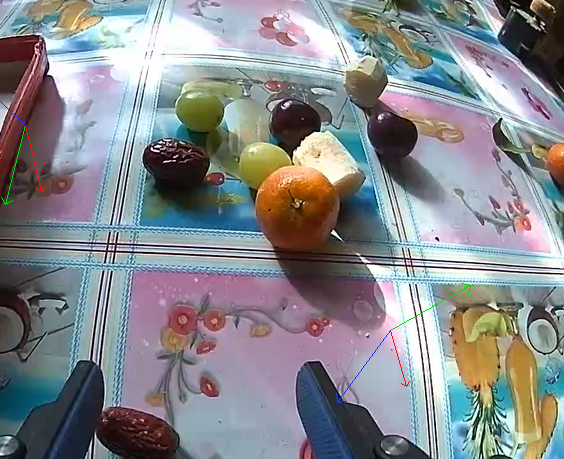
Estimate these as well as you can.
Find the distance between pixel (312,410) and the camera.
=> About 9.8cm
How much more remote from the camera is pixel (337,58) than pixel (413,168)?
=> About 4.8cm
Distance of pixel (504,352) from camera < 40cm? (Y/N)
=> Y
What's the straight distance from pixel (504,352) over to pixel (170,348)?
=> About 17.2cm
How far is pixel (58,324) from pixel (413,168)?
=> About 21.2cm
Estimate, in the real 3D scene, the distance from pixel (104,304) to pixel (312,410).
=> About 9.9cm
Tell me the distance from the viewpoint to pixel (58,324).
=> About 13.9cm
